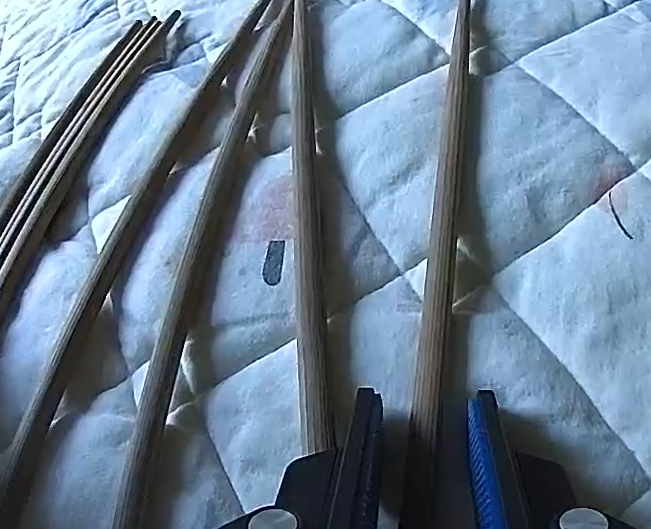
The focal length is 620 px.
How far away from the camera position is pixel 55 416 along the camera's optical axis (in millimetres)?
147

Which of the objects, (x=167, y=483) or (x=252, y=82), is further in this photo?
(x=252, y=82)

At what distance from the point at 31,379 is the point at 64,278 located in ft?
0.11

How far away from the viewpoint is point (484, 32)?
0.21 m

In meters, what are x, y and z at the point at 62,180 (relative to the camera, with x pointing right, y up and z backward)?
(-0.095, 0.029, -0.205)

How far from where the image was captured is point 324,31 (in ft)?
0.77

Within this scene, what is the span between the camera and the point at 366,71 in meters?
0.21

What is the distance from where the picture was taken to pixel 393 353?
0.14m

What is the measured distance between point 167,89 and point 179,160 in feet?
0.16

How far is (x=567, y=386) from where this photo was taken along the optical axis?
0.406 feet

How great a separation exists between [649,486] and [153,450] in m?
0.11

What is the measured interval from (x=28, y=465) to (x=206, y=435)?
0.05m

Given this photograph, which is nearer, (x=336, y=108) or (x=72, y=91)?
(x=336, y=108)

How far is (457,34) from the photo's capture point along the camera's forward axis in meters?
0.21

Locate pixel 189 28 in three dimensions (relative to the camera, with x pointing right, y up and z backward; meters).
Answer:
(-0.064, 0.105, -0.261)

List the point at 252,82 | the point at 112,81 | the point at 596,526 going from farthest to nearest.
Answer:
the point at 112,81 > the point at 252,82 > the point at 596,526

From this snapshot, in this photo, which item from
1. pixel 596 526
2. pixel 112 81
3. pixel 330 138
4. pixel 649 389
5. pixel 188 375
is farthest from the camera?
pixel 112 81

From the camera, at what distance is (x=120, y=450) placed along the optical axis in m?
0.14

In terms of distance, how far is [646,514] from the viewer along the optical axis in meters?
0.10

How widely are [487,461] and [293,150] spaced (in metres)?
0.12

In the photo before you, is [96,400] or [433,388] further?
[96,400]

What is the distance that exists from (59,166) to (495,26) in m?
0.17

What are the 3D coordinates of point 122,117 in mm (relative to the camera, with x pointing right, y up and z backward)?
(-80, 56, -225)
